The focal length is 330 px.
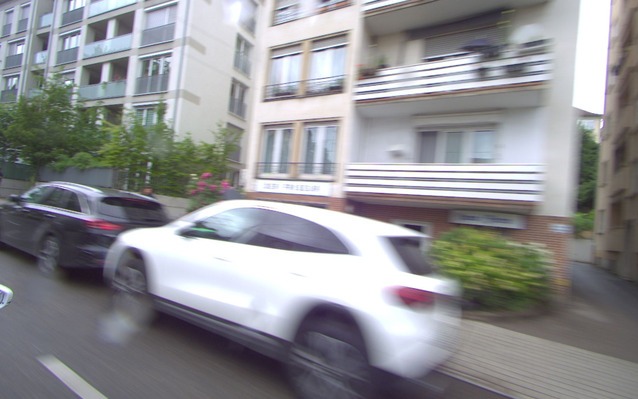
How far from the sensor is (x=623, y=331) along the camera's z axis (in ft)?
20.7

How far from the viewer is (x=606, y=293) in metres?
10.4

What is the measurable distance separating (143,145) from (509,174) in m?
15.0

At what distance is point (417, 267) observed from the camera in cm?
331

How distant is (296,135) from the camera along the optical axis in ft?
36.7

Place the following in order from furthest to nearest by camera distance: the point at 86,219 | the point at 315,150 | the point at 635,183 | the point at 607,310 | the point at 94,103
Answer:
the point at 94,103, the point at 635,183, the point at 315,150, the point at 607,310, the point at 86,219

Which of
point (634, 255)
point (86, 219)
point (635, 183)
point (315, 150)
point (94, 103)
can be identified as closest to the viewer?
point (86, 219)

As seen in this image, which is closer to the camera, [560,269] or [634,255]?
[560,269]

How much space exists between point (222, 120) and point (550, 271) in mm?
18539

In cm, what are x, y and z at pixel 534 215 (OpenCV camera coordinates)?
(554, 19, 848)

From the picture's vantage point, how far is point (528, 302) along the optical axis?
6.82 meters

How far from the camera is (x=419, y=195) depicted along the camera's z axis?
8959 millimetres

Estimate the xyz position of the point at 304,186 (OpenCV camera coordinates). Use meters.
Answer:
(-0.52, -0.70, 10.82)

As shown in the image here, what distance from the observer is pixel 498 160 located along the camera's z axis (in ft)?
29.7

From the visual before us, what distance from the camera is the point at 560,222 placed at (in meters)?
8.19

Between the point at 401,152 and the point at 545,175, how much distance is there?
3860mm

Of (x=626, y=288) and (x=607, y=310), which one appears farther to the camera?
(x=626, y=288)

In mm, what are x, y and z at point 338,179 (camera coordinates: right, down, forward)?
(556, -887, 10234)

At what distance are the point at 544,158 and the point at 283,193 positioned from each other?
25.0 feet

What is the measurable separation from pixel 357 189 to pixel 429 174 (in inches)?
83.4

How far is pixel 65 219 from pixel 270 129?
773 cm

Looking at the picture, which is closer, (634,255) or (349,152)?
(349,152)

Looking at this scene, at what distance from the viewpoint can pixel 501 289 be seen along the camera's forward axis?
19.9ft
